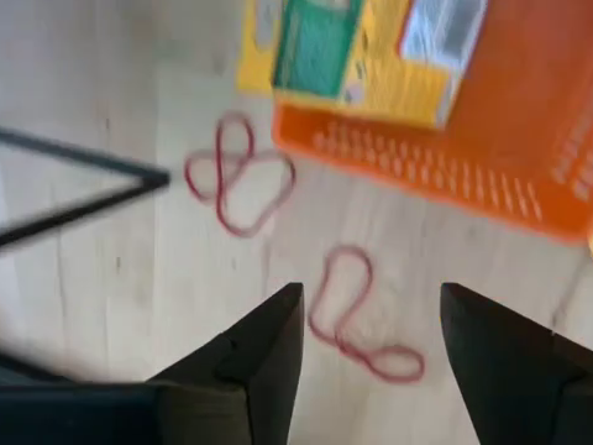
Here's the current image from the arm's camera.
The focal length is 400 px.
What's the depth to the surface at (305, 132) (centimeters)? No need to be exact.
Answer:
It's 19 centimeters away.
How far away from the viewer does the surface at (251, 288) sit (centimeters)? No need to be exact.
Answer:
I'd say 31 centimeters.
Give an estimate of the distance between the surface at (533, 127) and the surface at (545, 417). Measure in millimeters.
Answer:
Around 187 millimeters, point to point.
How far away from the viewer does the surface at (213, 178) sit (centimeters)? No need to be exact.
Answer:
I'd estimate 28 centimeters.
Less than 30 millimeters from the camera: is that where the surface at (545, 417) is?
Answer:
No
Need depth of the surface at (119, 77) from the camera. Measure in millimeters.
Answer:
About 275 millimeters from the camera.
